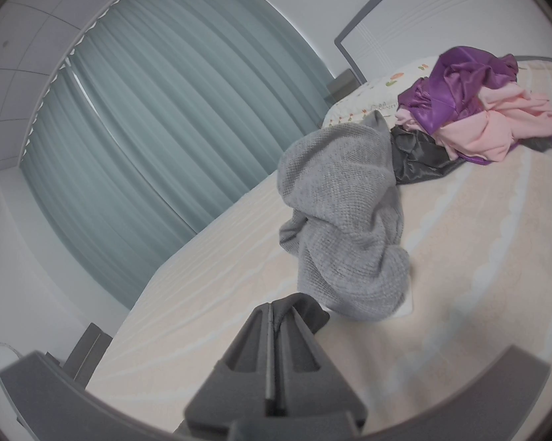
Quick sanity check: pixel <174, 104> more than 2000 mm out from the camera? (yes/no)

No

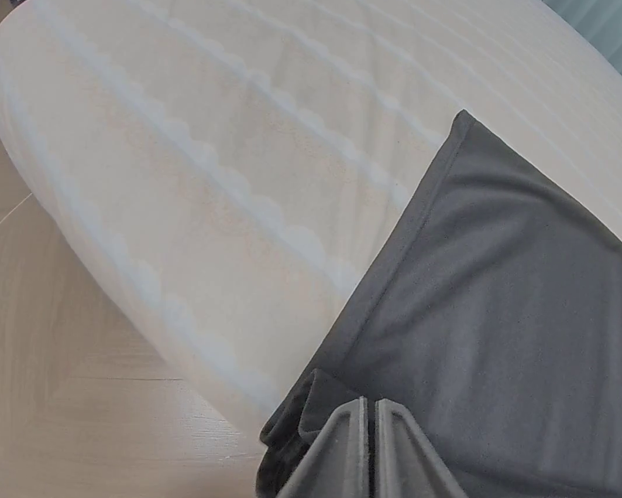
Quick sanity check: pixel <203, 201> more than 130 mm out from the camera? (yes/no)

Yes

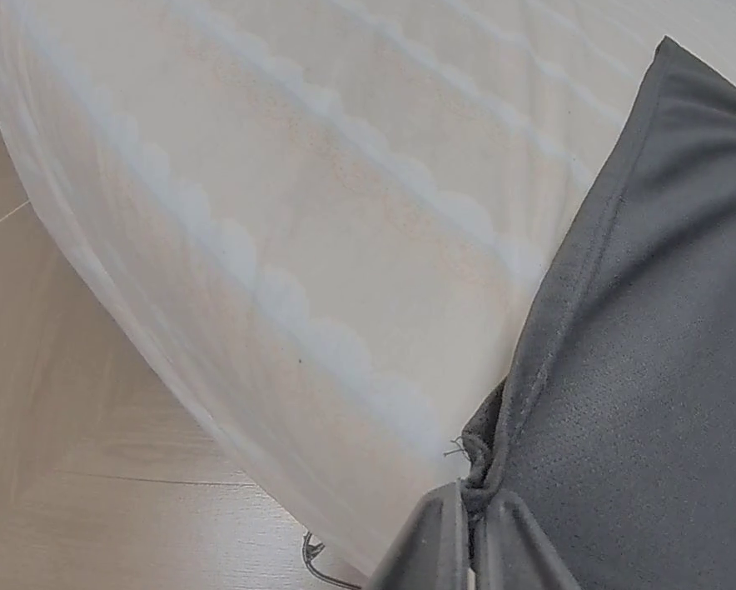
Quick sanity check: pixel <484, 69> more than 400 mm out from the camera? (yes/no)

No

